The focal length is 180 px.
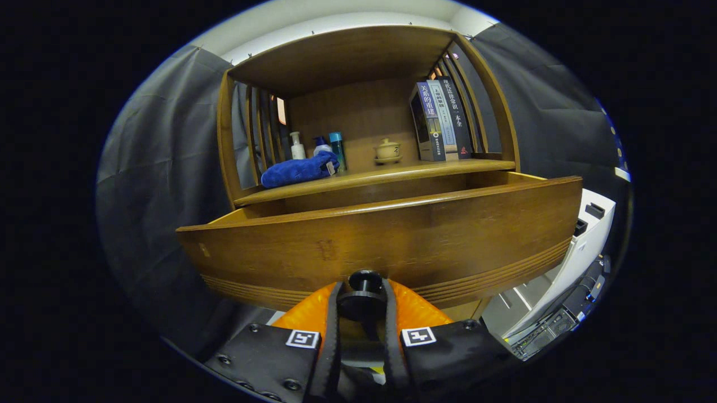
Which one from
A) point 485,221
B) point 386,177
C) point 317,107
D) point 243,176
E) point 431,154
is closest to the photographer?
point 485,221

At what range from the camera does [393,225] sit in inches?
5.46

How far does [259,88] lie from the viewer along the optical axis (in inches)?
16.59

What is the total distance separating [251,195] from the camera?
35.3cm

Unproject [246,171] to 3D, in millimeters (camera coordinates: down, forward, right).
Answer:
(-236, 1039, -735)

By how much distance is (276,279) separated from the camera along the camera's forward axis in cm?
16.2

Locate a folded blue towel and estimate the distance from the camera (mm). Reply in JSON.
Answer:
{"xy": [300, 169], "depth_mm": 409}

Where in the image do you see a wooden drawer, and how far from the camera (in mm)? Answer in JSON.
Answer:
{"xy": [391, 235], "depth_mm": 141}

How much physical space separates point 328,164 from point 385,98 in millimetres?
371

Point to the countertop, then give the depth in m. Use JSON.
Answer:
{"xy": [391, 172], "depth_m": 0.293}

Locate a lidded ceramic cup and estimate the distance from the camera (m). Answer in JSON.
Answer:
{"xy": [388, 150], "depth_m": 0.521}

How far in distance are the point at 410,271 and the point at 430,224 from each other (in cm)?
5.2

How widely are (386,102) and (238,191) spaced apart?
570mm

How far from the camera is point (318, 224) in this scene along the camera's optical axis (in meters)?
0.144

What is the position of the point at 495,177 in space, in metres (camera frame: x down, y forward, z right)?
(-0.052, 0.264, 0.246)

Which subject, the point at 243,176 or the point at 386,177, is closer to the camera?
the point at 386,177

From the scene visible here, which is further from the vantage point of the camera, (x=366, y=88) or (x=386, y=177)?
(x=366, y=88)

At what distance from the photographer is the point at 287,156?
598mm

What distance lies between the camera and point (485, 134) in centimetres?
32.5

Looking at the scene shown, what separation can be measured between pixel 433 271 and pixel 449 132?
395 millimetres

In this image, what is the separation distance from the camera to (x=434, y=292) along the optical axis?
14.6 centimetres
